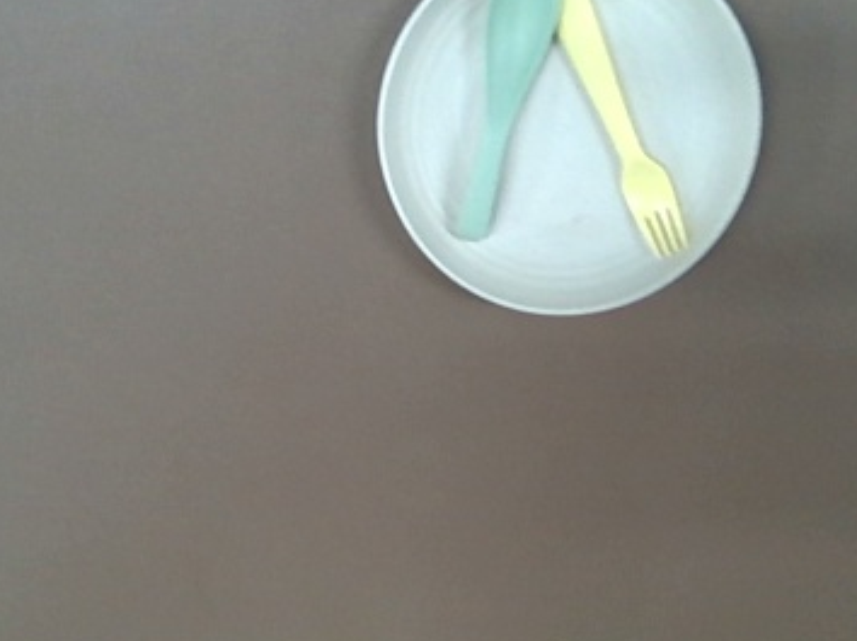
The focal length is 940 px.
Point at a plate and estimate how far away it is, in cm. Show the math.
Pixel: (693, 76)
Opposite edges: (376, 122), (761, 122)
Size in pixels = 761 - 376 = 385 px
True size ~ 20.4 cm
Depth = focal length * true size / size in pixels = 940 * 20.4 / 385 = 49.8 cm
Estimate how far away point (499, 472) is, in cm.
59.7
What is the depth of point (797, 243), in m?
0.534
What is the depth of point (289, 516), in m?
0.614
